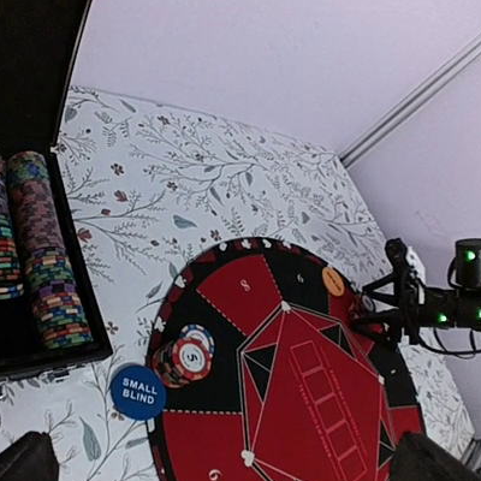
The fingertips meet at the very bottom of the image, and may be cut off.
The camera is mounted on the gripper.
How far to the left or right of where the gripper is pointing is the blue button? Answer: Left by 7.1 cm
